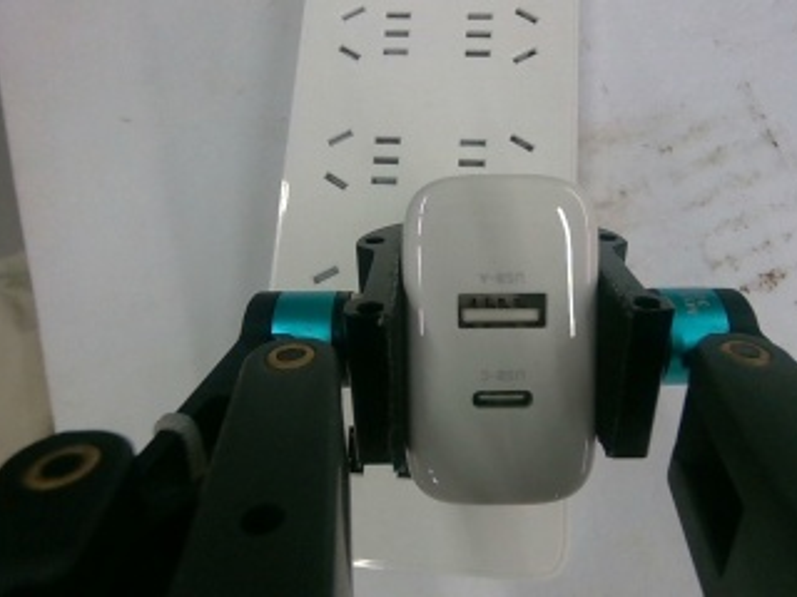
Q: Suppose a radar at the camera lens pinged once. Would the echo off the white power strip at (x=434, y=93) arrive after the echo off the white plug adapter?
A: Yes.
Q: Were the two exactly the same model, which would appear tinier in this gripper's view, the white power strip or the white plug adapter?
A: The white power strip.
